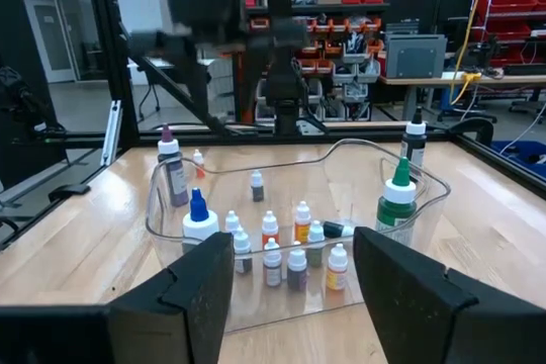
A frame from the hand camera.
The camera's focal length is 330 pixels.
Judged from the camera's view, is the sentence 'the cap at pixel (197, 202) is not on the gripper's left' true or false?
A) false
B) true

A) false

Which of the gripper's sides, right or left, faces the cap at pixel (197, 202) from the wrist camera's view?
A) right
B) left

B) left

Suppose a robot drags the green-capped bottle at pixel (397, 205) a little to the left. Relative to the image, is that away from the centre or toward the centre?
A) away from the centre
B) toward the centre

B) toward the centre

